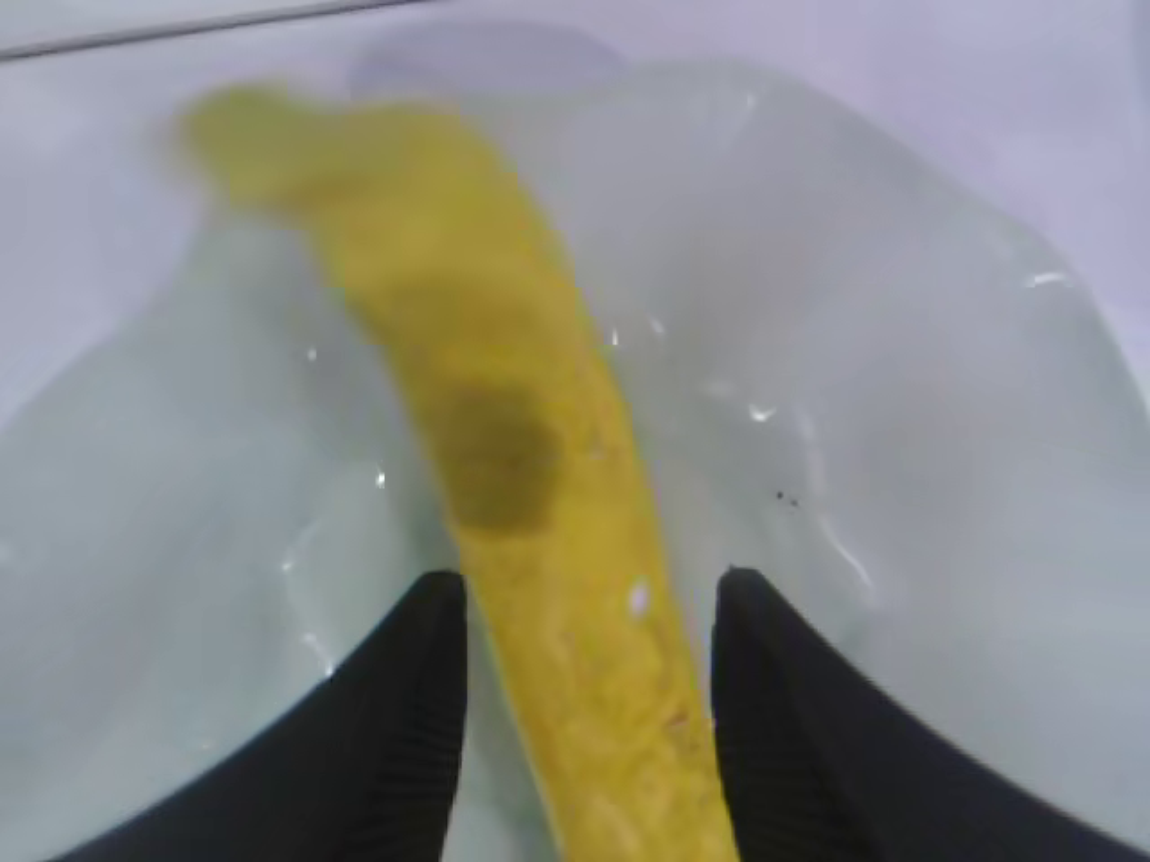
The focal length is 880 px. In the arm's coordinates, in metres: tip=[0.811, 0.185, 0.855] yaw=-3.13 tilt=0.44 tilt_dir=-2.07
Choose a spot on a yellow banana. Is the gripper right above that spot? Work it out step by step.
Yellow banana: pixel (539, 503)
Going straight down, the gripper lands at: (541, 580)
Offset right in the image ~ -0.001 m
Offset up in the image ~ 0.013 m
Image right, in the arm's axes = (cos(yaw), sin(yaw)) = (cos(-3.13), sin(-3.13)) = (-1.000, -0.012)
Image up, in the arm's axes = (-sin(yaw), cos(yaw)) = (0.012, -1.000)
Move = offset right * image right + offset up * image up = -0.001 * (-1.000, -0.012) + 0.013 * (0.012, -1.000) = (0.001, -0.013) m
Target = tip + move = (0.811, 0.185) + (0.001, -0.013) = (0.812, 0.172) m
Length of the move = sqrt(0.001**2 + (-0.013)**2) = 0.013 m
Lined up (within 0.02 m)? 0.013 < 0.02, so yes
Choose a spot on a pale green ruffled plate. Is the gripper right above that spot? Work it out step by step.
Pale green ruffled plate: pixel (863, 360)
Going straight down, the gripper lands at: (541, 580)
Offset right in the image ~ 0.081 m
Offset up in the image ~ 0.042 m
Image right, in the arm's axes = (cos(yaw), sin(yaw)) = (cos(-3.13), sin(-3.13)) = (-1.000, -0.012)
Image up, in the arm's axes = (-sin(yaw), cos(yaw)) = (0.012, -1.000)
Move = offset right * image right + offset up * image up = 0.081 * (-1.000, -0.012) + 0.042 * (0.012, -1.000) = (-0.080, -0.043) m
Target = tip + move = (0.811, 0.185) + (-0.080, -0.043) = (0.731, 0.142) m
Length of the move = sqrt((-0.080)**2 + (-0.043)**2) = 0.091 m
Lined up (within 0.02 m)? 0.091 >= 0.02, so no
